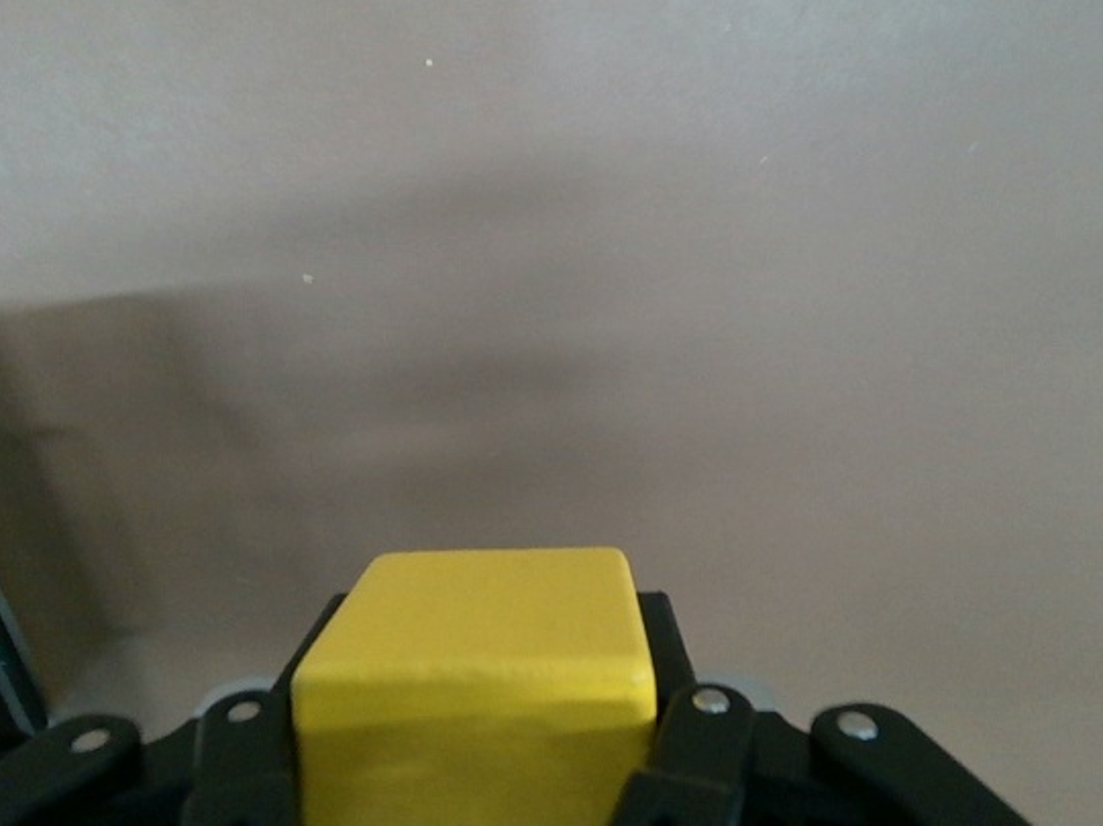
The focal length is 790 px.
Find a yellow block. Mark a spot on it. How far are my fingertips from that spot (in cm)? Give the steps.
Where the fingertips would meet: at (499, 627), depth ≈ 16.4 cm
Yellow block: at (476, 688), depth ≈ 10.7 cm
Forward = object depth − fingertip depth = 10.7 − 16.4 = -5.7 cm
Right of the fingertips ≈ 0.1 cm
Down from the fingertips ≈ -1.2 cm
Straight-line distance = √(forward² + right² + down²) = √((-5.7)² + 0.1² + (-1.2)²) = 5.8 cm
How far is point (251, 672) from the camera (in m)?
0.602
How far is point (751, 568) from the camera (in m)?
0.531
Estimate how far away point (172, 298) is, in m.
0.511
